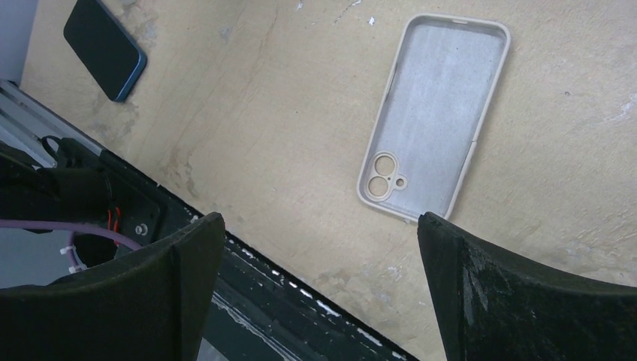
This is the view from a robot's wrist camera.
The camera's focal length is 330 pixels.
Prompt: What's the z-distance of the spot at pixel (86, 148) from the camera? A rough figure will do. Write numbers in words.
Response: forty-one centimetres

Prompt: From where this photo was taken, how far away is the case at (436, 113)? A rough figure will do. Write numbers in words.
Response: twenty-five centimetres

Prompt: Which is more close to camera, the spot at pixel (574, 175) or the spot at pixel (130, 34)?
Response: the spot at pixel (574, 175)

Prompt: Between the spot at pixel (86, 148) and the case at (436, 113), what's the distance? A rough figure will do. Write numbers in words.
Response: forty-two centimetres

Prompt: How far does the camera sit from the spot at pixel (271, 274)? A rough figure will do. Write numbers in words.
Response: thirty-one centimetres

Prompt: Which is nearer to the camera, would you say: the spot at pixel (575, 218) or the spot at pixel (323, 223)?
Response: the spot at pixel (575, 218)

